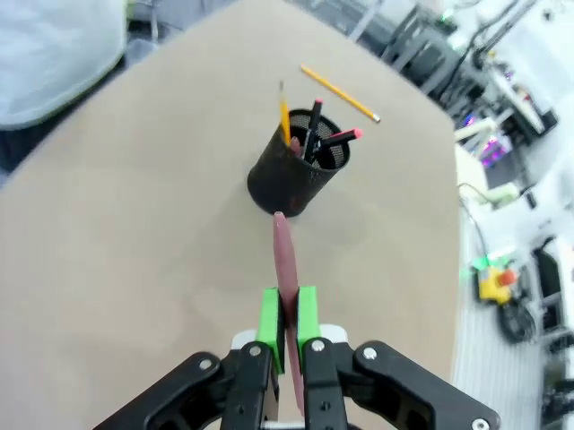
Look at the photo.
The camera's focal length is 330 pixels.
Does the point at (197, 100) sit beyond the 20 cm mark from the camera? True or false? True.
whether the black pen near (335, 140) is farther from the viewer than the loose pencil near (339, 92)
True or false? False.
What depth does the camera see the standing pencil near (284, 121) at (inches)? That's 12.0 in.
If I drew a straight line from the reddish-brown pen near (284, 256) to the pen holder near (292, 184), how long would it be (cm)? 20.4 cm
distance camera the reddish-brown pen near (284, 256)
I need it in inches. About 5.5 in.
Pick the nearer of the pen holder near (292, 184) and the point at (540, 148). I'd say the pen holder near (292, 184).
